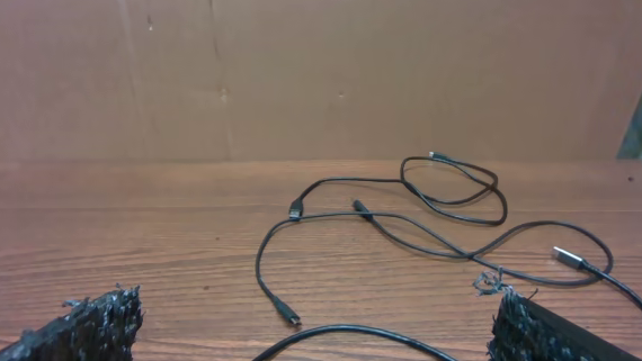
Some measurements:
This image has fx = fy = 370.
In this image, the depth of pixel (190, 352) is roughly 29 cm.
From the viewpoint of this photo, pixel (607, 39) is 54 cm away.
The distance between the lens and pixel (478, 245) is 41 cm.
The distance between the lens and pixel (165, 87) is 59 cm.
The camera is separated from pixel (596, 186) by 53 cm.
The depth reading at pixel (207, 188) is 55 cm.
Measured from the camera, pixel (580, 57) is 55 cm away.
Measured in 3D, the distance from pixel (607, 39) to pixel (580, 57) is 4 cm.
